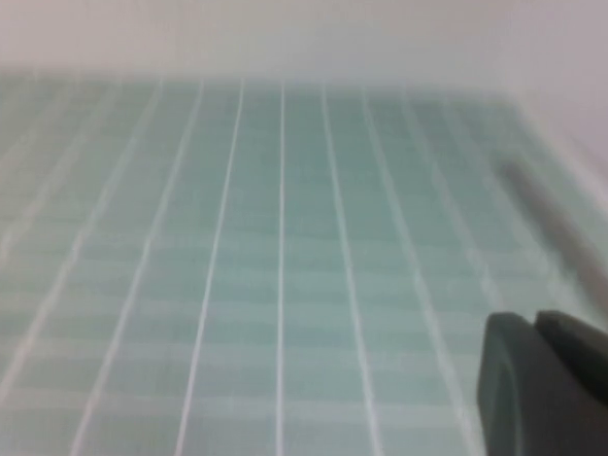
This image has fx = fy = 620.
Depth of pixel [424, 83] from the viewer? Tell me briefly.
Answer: The distance from the camera to pixel [424, 83] is 81.5 cm.
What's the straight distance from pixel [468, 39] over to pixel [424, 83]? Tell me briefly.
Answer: Pixel [468, 39] and pixel [424, 83] are 7.3 cm apart.
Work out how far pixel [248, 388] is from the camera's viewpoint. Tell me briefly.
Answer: Pixel [248, 388] sits 35.0 cm from the camera.
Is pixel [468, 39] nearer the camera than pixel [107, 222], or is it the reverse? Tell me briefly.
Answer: From the camera's viewpoint, the closer of pixel [468, 39] and pixel [107, 222] is pixel [107, 222].
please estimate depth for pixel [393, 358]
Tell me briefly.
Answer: In camera coordinates, pixel [393, 358] has a depth of 38.0 cm.
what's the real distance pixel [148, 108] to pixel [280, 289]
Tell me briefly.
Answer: The direct distance between pixel [148, 108] and pixel [280, 289] works out to 37.2 cm.
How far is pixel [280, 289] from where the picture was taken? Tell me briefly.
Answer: Pixel [280, 289] is at a depth of 43.6 cm.
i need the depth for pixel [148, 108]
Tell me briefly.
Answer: The range from the camera to pixel [148, 108] is 71.9 cm.
